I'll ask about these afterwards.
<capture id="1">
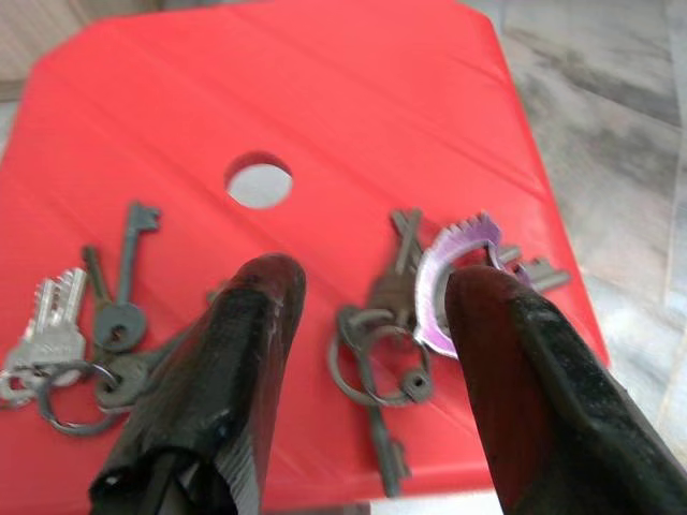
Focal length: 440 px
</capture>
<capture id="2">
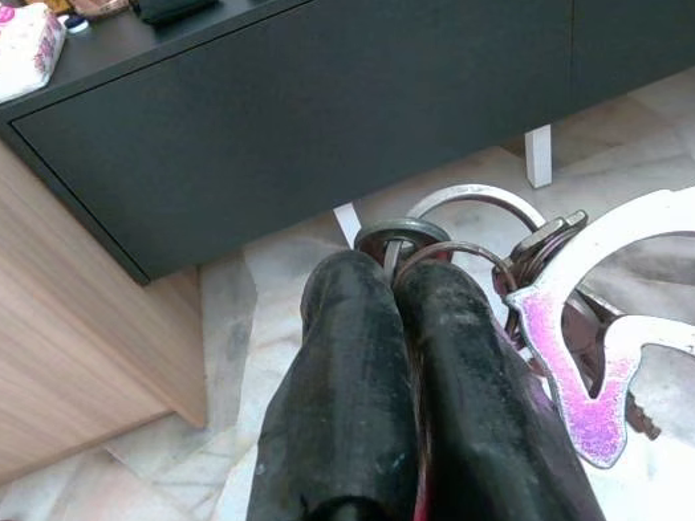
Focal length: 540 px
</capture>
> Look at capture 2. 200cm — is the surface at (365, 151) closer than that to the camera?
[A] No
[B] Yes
[B] Yes
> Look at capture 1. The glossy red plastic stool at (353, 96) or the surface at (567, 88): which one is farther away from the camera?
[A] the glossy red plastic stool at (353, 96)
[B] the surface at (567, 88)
[B] the surface at (567, 88)
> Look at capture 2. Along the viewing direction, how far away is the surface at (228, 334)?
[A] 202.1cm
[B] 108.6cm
[B] 108.6cm
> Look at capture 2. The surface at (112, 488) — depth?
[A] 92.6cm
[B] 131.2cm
[A] 92.6cm
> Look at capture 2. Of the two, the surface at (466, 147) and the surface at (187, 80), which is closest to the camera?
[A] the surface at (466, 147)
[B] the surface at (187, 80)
[B] the surface at (187, 80)
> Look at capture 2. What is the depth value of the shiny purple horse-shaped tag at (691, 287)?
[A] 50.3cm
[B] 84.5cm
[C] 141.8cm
[B] 84.5cm
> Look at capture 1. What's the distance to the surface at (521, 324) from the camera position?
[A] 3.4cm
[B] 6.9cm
[B] 6.9cm
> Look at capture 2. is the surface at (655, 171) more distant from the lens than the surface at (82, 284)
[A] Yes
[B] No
[A] Yes
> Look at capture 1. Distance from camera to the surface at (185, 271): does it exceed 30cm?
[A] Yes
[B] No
[B] No
